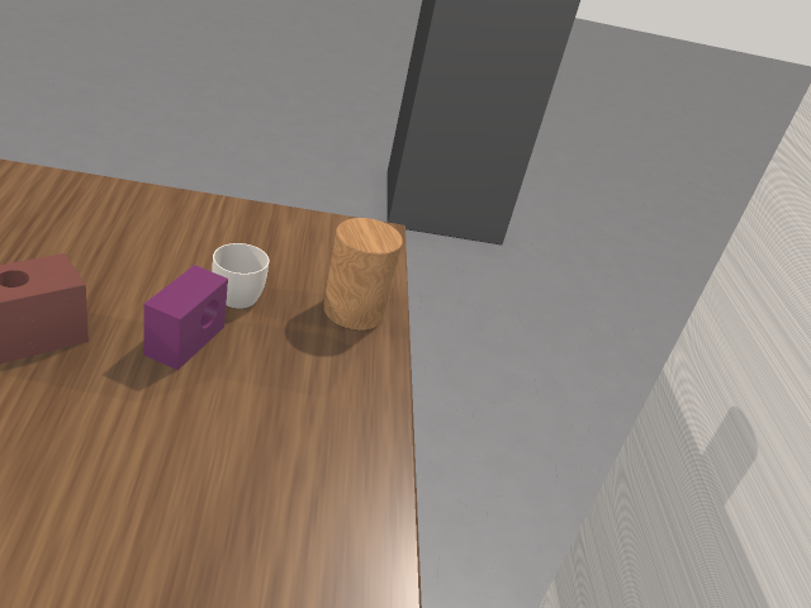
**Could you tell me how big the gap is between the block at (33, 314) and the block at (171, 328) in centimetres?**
roughly 4.3 centimetres

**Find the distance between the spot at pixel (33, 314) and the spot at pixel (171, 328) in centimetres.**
roughly 9.4 centimetres

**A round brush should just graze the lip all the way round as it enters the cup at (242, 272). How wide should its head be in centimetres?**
roughly 4.4 centimetres

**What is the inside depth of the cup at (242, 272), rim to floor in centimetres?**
roughly 3.7 centimetres

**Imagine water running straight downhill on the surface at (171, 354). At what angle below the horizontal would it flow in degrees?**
roughly 90°

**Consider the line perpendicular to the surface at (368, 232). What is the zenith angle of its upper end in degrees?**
roughly 0°

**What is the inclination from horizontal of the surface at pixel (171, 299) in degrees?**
roughly 0°

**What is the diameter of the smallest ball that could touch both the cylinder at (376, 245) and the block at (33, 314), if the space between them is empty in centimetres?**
roughly 19.1 centimetres

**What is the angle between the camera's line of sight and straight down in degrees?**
roughly 55°

